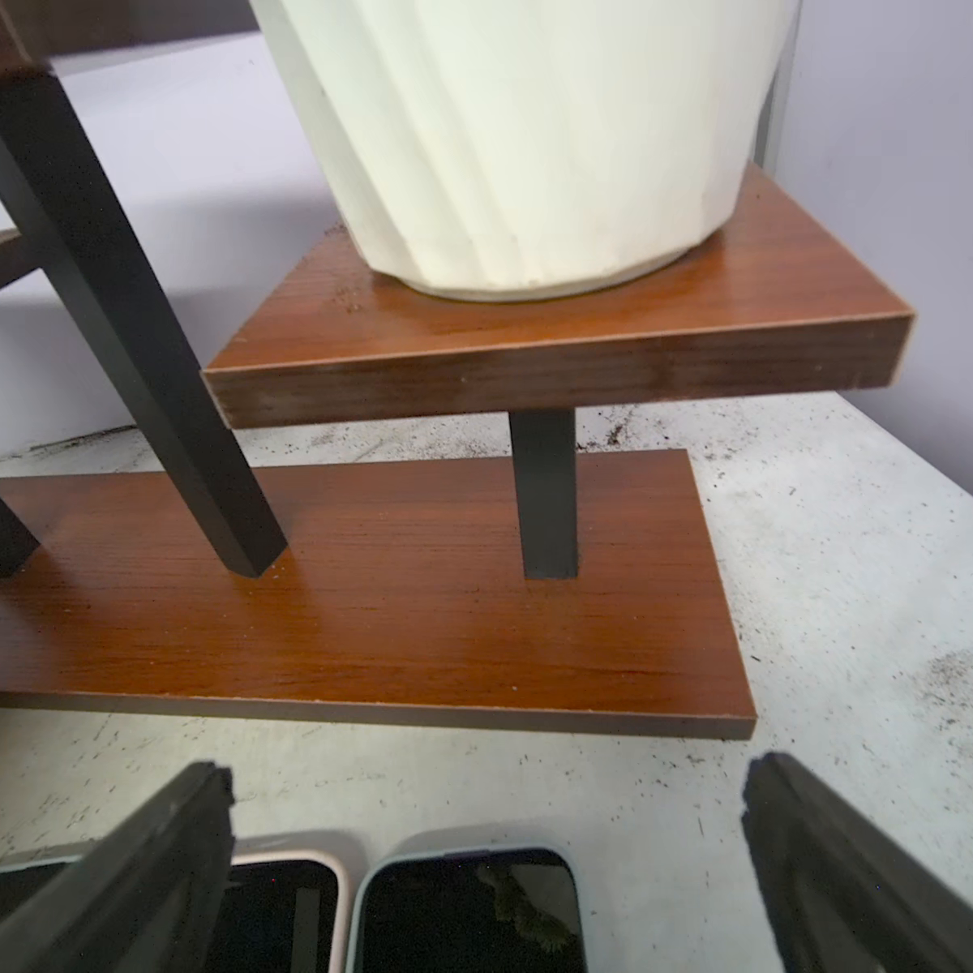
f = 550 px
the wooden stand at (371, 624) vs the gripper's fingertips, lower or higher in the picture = higher
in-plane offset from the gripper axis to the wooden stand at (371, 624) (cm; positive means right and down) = -5.3, 8.2
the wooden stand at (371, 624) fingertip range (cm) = 16.6
